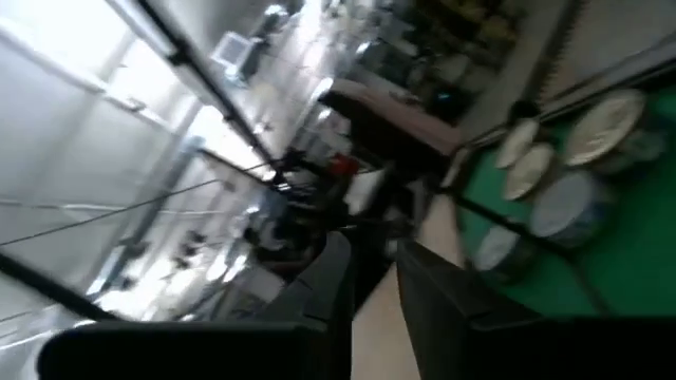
The gold-lidded tin at (x=533, y=172) and the canned seafood tin at (x=571, y=210) differ in depth, and the closer of them is the canned seafood tin.
Straight-line distance, the canned seafood tin at (x=571, y=210) to the gold-lidded tin at (x=533, y=172): 10 centimeters.
